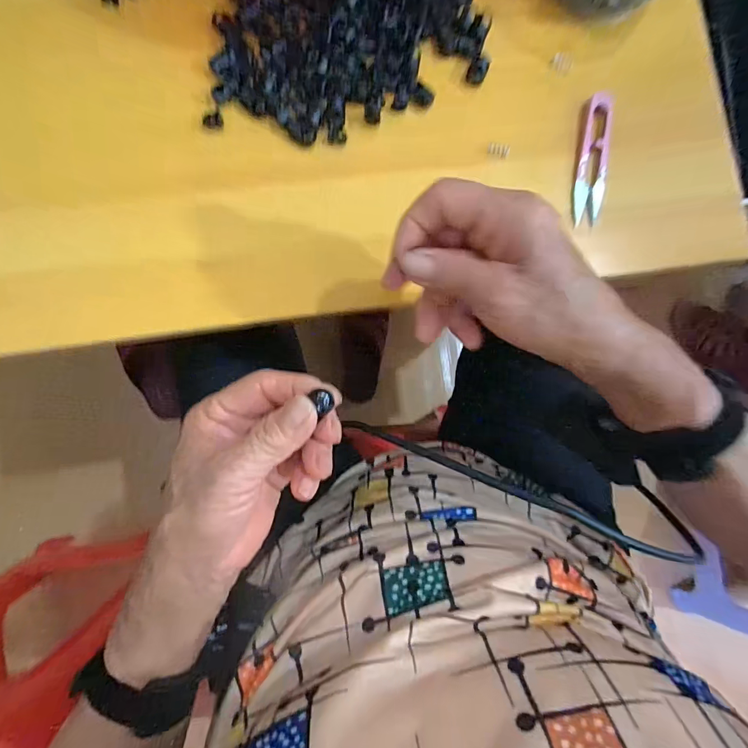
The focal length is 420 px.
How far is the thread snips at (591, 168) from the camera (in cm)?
32.1
